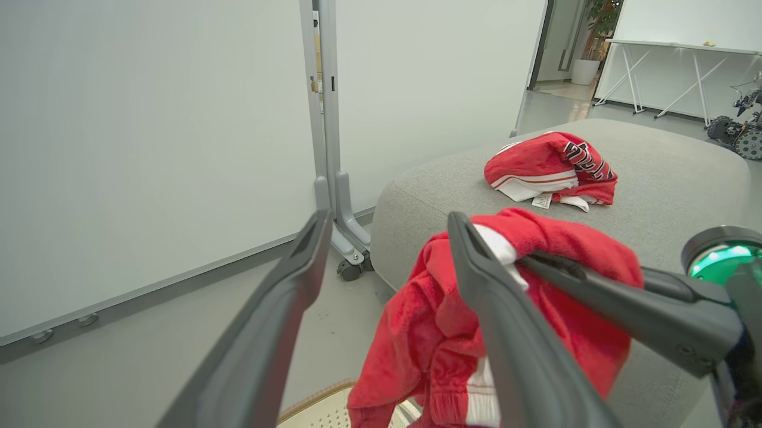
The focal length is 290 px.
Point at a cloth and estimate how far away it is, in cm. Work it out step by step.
Position in the image: (551, 164)
Endpoints: (490, 159), (617, 178)
Size in pixels = √((617 − 490)² + (178 − 159)²) = 128 px
True size ≈ 19.7 cm
Distance from the camera = focal length × true size / size in pixels = 290 × 19.7 / 128 = 44.6 cm
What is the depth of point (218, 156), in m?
0.639
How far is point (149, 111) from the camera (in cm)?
53.2
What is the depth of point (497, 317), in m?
0.069
